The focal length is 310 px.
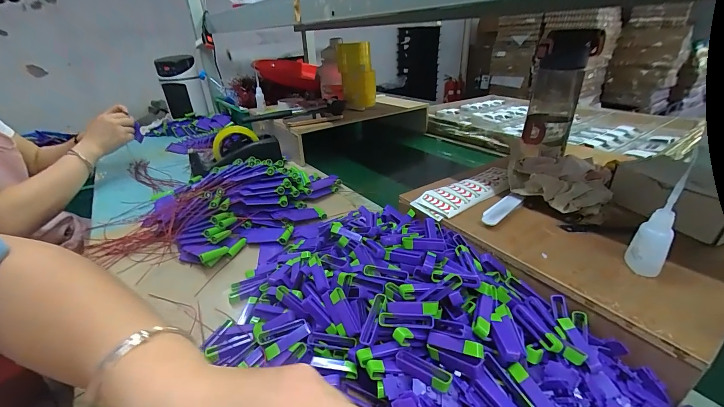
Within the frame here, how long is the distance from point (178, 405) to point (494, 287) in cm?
26.6

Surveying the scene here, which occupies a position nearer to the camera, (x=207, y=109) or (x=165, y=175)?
(x=165, y=175)

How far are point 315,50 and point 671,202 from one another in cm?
127.5

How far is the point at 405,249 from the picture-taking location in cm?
35.2

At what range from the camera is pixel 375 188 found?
2.425 ft

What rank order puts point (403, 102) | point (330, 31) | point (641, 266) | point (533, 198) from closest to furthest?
point (641, 266) → point (533, 198) → point (403, 102) → point (330, 31)

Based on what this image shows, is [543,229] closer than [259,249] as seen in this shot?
Yes

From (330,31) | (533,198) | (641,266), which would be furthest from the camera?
(330,31)

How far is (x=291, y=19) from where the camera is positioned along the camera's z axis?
0.608 metres

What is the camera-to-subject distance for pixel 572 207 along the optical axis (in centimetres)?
38.8

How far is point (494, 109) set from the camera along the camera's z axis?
3.585 feet

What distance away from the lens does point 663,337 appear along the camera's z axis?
0.811 feet

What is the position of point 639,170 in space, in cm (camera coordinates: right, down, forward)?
(35.7, -4.3, 40.3)

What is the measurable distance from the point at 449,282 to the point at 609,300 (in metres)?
0.141

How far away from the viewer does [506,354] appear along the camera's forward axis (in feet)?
0.766

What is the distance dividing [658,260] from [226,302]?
0.457 meters

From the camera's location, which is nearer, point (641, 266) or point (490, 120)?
point (641, 266)

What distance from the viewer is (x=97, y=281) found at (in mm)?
243

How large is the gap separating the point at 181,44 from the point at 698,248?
1.512 m

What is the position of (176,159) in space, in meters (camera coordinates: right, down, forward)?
(-0.498, -0.117, 0.839)

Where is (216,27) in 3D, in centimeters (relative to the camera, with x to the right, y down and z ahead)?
(-46.0, -55.3, 98.7)

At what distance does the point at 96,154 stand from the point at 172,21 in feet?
2.501

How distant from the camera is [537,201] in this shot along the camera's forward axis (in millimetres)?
425
